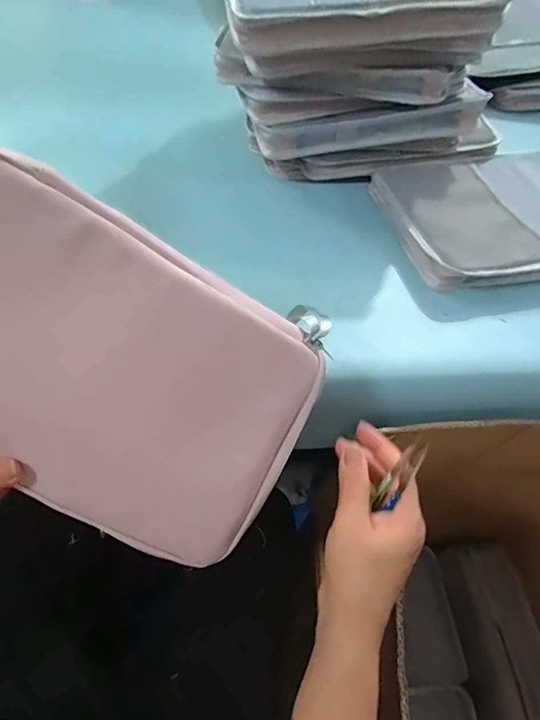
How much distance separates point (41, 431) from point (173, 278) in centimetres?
14.7

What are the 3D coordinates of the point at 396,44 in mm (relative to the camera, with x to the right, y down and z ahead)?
(138, -347, 501)

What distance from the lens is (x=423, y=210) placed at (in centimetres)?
56.9

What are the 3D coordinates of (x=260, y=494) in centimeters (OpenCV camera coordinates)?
(-0.9, 10.7, 36.8)

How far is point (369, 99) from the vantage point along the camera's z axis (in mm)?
563

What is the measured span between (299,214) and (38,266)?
1.423ft

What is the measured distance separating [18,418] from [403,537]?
0.932 feet

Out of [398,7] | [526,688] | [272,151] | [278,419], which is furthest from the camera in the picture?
[526,688]

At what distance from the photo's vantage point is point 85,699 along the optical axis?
16.39 inches

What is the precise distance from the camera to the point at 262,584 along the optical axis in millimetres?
471

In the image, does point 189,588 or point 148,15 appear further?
point 148,15

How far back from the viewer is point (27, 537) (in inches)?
20.65

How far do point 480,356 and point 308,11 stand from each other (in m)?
0.387

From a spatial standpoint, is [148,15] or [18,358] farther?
[148,15]

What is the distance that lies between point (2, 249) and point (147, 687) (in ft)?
1.346

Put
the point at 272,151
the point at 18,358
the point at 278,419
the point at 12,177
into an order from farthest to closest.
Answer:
the point at 272,151 → the point at 278,419 → the point at 18,358 → the point at 12,177

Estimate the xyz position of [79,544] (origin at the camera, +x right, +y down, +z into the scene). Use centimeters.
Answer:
(-22.6, 21.7, 52.5)

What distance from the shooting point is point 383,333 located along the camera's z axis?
490 mm

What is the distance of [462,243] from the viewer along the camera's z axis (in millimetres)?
540

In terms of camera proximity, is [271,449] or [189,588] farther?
[189,588]

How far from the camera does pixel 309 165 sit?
60.8 cm

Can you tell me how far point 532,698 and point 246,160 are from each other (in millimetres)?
920

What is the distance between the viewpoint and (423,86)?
538mm
